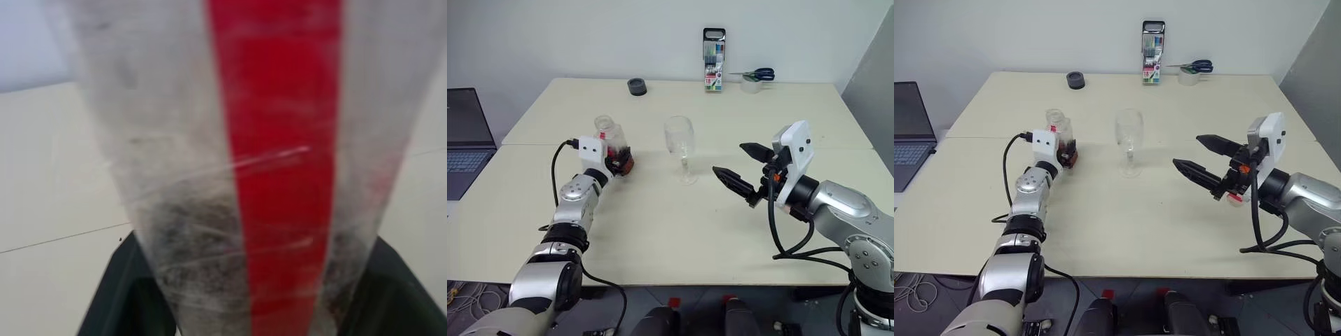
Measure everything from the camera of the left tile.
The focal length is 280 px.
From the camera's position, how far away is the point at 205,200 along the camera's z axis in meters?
0.097

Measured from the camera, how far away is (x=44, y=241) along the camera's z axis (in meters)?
0.178

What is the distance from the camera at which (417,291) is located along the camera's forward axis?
6.1 cm

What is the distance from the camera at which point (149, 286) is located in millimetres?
63

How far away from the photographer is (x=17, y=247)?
0.578ft

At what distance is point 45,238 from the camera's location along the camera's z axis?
0.179 metres

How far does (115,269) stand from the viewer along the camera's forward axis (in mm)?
65
